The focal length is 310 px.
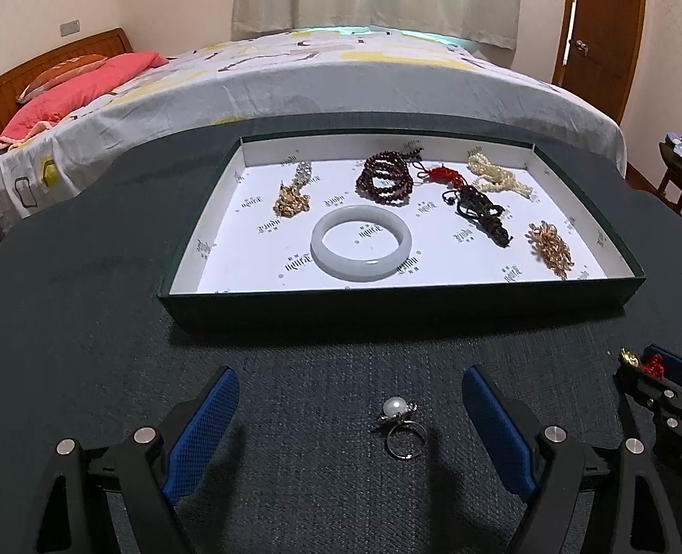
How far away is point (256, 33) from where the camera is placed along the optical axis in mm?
1362

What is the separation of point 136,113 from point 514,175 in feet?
2.159

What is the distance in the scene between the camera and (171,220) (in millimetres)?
253

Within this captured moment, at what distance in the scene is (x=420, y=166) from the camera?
298 mm

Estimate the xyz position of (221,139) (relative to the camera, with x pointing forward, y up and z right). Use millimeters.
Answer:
(407, 204, -177)

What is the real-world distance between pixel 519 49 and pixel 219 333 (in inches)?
88.03

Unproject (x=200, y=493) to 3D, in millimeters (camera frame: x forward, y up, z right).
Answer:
(110, -100, -67)

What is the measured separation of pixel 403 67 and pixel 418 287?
0.462 metres

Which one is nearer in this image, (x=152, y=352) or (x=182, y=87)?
(x=152, y=352)

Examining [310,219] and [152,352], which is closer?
[152,352]

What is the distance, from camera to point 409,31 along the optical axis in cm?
132.6

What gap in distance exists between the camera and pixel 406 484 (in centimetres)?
11.5

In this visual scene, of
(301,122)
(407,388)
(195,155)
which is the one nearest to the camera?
(407,388)

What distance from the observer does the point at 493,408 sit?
0.082 meters

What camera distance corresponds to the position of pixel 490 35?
1276 mm

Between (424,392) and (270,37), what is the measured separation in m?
1.749

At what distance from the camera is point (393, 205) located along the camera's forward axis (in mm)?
250
